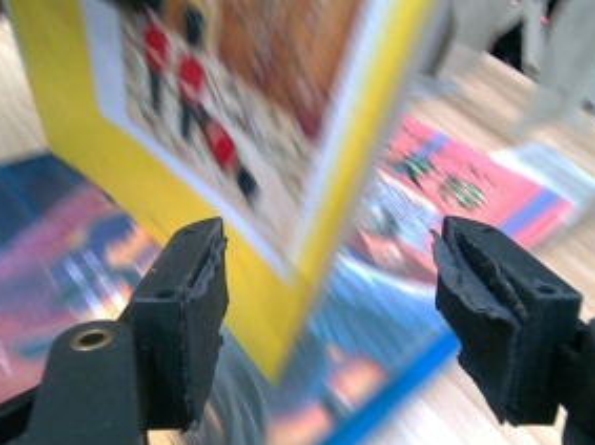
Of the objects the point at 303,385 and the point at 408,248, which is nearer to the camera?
the point at 303,385

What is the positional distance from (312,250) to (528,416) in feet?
0.20

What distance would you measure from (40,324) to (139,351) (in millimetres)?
96

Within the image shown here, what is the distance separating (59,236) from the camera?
0.17 meters

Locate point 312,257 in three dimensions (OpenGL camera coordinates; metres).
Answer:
(0.004, -0.009, -0.117)

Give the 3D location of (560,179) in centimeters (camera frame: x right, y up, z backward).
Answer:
(20.4, 3.4, -35.4)

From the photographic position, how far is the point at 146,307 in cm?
6.8

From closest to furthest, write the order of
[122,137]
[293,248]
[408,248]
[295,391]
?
[293,248] → [295,391] → [122,137] → [408,248]

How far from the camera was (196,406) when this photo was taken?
7.4cm

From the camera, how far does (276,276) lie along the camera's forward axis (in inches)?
5.09

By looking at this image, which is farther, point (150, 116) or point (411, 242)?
point (411, 242)

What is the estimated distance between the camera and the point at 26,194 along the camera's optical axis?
0.18 metres

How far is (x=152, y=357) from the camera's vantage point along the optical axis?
70 millimetres

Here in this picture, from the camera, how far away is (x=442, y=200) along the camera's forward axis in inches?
8.31

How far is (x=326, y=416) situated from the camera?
0.14m

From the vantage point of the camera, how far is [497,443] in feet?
0.65

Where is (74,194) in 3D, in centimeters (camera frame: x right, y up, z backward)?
(-9.1, 1.2, -18.6)

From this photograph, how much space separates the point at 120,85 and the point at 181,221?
0.163 feet

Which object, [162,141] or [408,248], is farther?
[408,248]

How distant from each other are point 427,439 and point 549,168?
0.854 ft

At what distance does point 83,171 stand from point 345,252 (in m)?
0.12

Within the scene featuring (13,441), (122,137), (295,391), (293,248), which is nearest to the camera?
(13,441)

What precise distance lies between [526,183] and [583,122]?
20.7 cm
